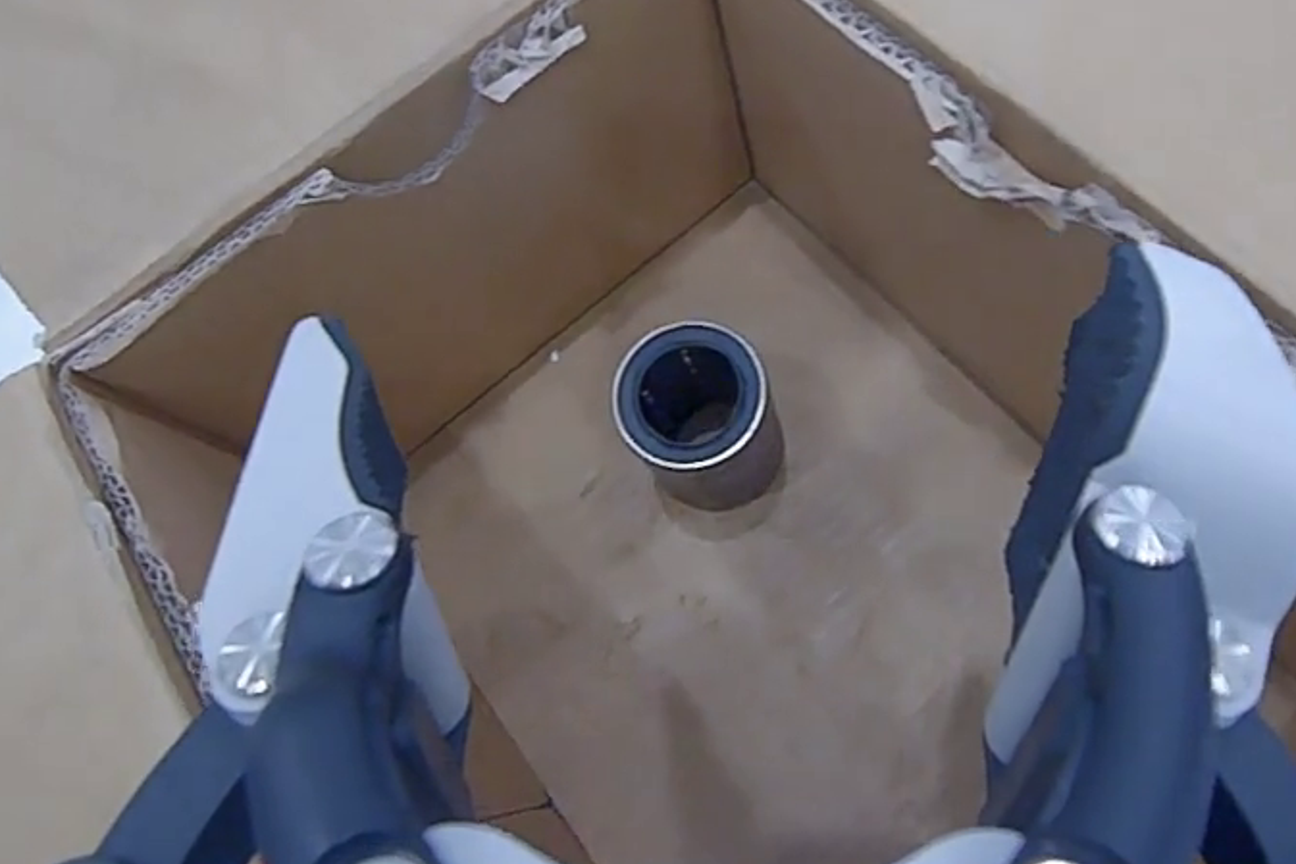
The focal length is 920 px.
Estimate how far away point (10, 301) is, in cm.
44.2
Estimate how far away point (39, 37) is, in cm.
24.7
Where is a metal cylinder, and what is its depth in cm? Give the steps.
Location: (705, 380)
Endpoints: (624, 438), (770, 397)
Size in pixels = √((770 − 624)² + (438 − 397)²) = 152 px
Actual size ≈ 4.8 cm
Distance = focal length × actual size ÷ size in pixels = 920 × 4.8 ÷ 152 = 29.1 cm
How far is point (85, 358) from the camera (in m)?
0.238
